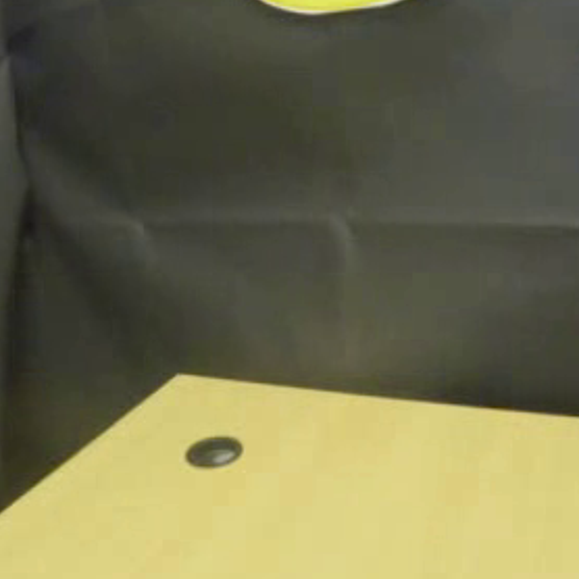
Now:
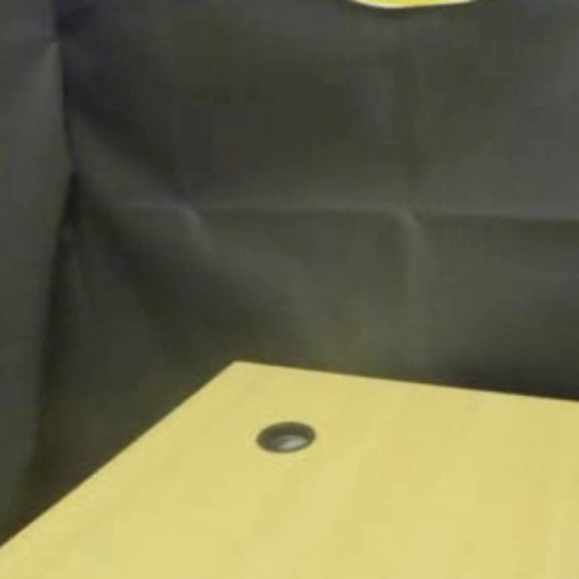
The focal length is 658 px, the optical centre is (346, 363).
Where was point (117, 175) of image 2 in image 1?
[68, 192]
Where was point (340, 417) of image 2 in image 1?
[270, 430]
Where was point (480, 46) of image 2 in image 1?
[408, 48]
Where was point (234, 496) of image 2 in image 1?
[165, 510]
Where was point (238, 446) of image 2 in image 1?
[169, 461]
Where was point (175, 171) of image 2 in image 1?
[119, 186]
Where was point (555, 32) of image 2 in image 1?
[483, 29]
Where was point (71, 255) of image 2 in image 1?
[28, 270]
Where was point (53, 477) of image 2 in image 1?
[20, 488]
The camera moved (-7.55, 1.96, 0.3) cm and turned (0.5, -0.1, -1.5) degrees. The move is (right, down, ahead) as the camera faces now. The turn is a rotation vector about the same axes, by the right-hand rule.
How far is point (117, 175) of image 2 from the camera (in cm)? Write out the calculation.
Same point in image 1: (68, 192)
Lens distortion: too large to triangulate
Depth ≈ 93.0 cm
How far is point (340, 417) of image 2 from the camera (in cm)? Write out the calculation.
Same point in image 1: (270, 430)
Lens distortion: too large to triangulate
Depth ≈ 72.0 cm
